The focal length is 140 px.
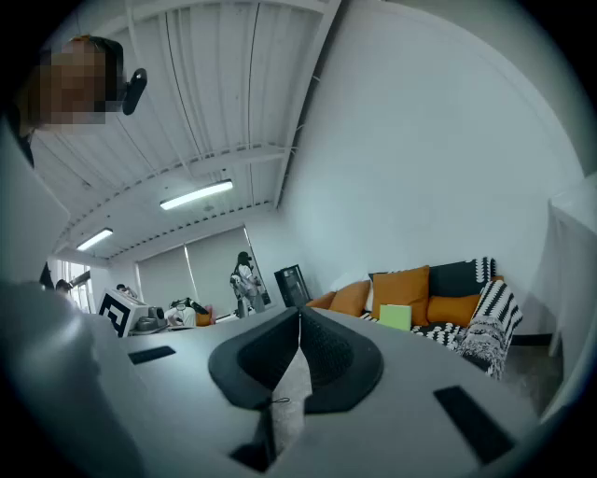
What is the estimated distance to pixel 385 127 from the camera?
73.4 centimetres

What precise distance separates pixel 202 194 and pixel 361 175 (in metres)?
2.073

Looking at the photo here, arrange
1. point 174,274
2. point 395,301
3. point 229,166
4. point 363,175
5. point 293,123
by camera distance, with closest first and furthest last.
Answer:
1. point 395,301
2. point 363,175
3. point 293,123
4. point 229,166
5. point 174,274

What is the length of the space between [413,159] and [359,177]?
50.8 centimetres

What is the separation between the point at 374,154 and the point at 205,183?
251.3cm

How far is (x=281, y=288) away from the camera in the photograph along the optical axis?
284.7cm

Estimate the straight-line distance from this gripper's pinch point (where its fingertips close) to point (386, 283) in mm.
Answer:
1162

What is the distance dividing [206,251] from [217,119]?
2.839 m

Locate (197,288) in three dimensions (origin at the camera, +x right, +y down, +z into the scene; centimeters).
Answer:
(-244.6, 121.2, 282.3)

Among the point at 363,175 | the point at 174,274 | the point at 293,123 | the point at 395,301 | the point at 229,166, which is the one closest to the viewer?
the point at 395,301

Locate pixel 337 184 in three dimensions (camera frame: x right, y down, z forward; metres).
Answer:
(0.404, -0.581, 1.435)

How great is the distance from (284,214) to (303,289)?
190.2 cm

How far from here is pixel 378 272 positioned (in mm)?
1262

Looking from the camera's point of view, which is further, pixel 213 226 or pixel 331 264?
pixel 213 226

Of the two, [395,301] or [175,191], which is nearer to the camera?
[395,301]

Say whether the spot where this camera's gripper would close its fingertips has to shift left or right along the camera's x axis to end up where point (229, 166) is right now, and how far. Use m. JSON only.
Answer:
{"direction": "left", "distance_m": 1.010}

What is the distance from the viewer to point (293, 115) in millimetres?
1391

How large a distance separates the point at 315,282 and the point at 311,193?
186.4 cm

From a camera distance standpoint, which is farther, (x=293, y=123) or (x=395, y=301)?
(x=293, y=123)

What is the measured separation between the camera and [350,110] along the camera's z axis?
91.4 cm

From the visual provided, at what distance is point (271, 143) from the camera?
6.262ft

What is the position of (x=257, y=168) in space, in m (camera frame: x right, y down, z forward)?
(-0.753, -1.256, 2.330)

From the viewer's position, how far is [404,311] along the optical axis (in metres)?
0.694

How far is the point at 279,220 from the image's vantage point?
3533 millimetres

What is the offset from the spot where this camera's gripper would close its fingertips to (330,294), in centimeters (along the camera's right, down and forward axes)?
(39.0, 64.5, 154.7)

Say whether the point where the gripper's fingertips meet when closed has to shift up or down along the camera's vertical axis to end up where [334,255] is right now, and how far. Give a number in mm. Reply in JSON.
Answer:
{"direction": "down", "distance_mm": 187}

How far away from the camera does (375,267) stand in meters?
1.281
